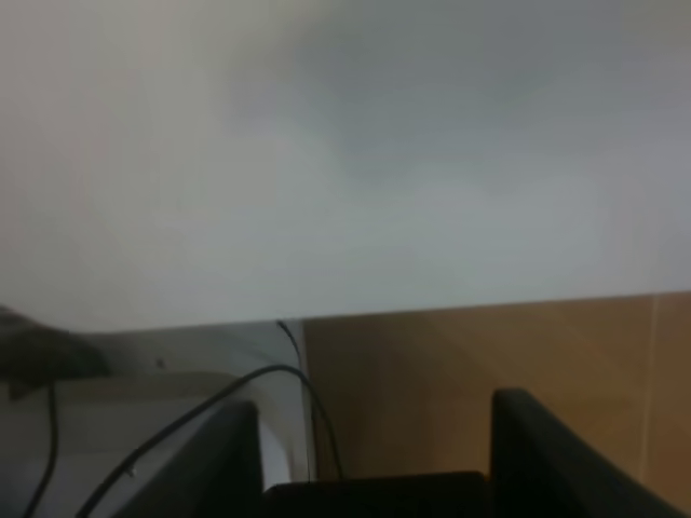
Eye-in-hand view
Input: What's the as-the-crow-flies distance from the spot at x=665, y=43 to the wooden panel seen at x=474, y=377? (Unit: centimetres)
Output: A string stretched from the spot at x=665, y=43 to the wooden panel seen at x=474, y=377 would measure 71.7cm.
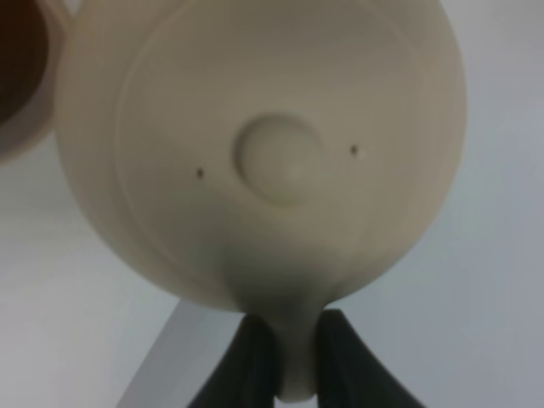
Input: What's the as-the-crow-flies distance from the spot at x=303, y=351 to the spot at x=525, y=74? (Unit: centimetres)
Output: A string stretched from the spot at x=303, y=351 to the spot at x=525, y=74 would measure 29.6cm.
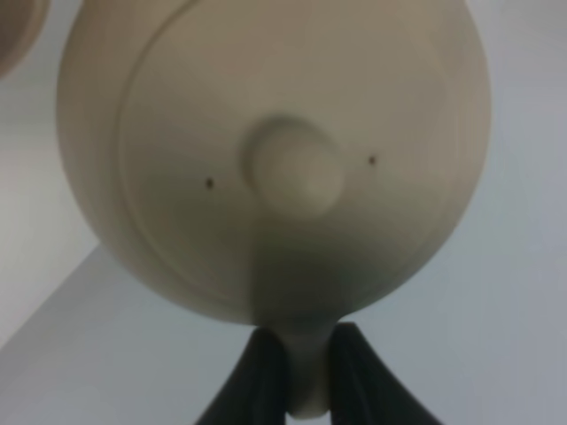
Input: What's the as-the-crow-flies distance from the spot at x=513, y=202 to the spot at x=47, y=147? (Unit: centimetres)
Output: A string stretched from the spot at x=513, y=202 to the spot at x=47, y=147 would measure 29.2cm.
